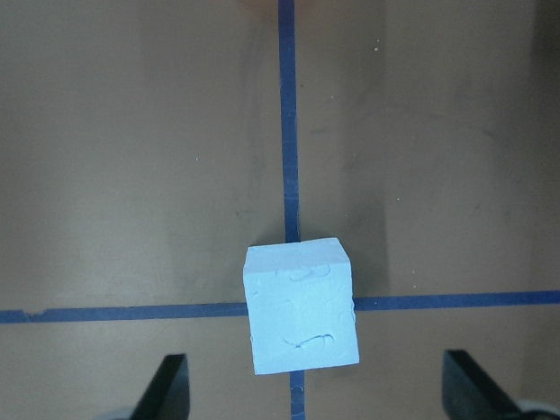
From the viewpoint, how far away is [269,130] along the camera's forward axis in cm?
26.9

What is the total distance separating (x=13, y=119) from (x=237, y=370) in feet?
0.74

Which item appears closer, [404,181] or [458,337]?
[404,181]

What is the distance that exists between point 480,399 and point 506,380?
226 mm

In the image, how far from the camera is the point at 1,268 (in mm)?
286

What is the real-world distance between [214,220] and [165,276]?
5.2 centimetres

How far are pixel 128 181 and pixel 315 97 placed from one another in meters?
0.13

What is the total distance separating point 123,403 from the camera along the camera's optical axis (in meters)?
0.30

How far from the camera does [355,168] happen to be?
0.897 feet

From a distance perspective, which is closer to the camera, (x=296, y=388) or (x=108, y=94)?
(x=108, y=94)

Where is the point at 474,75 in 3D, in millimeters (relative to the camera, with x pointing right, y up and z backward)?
(122, 85, -263)

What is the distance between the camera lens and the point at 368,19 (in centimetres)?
25.7

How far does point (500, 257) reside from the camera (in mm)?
284

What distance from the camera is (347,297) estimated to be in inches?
8.97

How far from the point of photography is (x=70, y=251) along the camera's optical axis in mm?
284

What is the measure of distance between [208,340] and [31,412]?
0.470 ft

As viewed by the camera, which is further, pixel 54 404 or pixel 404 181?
pixel 54 404

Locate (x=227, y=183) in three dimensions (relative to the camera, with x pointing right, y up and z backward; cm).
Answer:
(-3.5, 1.7, -27.5)

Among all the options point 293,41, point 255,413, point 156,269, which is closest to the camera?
point 293,41

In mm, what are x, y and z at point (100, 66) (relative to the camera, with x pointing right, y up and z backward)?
(-112, 90, -261)

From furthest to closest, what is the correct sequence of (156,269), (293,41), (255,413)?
1. (255,413)
2. (156,269)
3. (293,41)

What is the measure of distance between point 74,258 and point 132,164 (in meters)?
0.08

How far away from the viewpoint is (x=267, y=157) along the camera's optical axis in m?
0.27
